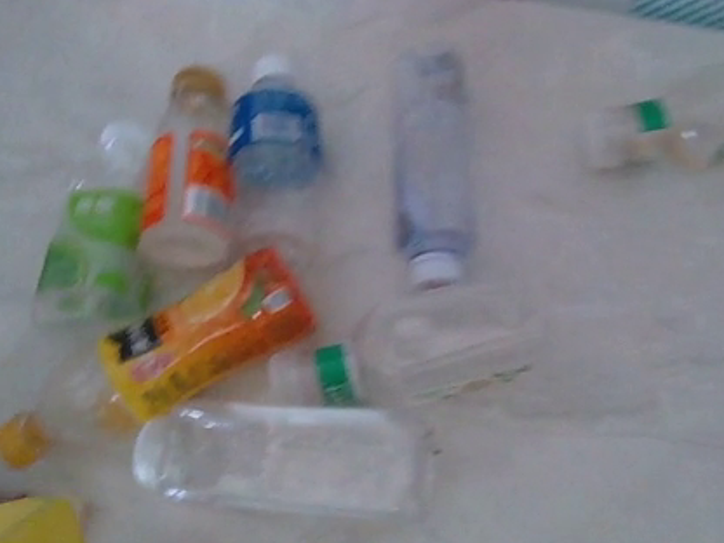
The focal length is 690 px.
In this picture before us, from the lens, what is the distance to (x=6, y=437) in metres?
0.418

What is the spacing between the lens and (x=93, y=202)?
0.467 meters

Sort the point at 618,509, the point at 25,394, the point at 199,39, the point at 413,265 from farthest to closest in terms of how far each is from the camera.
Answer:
the point at 199,39
the point at 25,394
the point at 413,265
the point at 618,509

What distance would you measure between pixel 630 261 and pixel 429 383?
0.550ft

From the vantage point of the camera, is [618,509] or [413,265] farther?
[413,265]

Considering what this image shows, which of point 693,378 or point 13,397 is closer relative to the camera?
point 693,378

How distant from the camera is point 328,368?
15.82 inches

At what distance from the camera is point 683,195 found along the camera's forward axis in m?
0.461

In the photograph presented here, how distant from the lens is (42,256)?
524 millimetres

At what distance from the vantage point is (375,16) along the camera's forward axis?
1.875ft

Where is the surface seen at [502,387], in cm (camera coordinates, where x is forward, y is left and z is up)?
(42.8, -8.9, -7.3)

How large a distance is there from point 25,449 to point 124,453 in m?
0.058

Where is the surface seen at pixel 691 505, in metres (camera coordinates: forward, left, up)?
(0.381, -0.191, -0.136)

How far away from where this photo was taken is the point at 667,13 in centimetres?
52.9

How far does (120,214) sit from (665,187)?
0.373m

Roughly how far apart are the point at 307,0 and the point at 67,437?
0.394m

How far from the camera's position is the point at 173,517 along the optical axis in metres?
0.428

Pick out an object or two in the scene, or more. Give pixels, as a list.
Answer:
- green band (653, 115)
